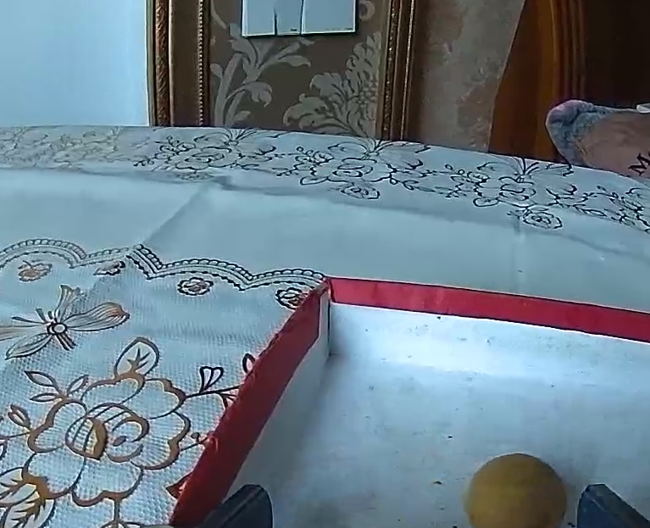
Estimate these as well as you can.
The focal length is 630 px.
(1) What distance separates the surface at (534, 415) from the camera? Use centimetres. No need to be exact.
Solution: 22cm
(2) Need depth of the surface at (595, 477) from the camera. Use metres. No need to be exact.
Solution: 0.19m
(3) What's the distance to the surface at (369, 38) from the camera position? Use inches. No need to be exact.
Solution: 36in
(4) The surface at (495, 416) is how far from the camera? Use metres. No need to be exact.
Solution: 0.22m
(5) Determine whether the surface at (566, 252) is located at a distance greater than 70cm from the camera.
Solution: No
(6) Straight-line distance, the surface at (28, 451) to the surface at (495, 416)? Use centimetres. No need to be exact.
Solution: 17cm
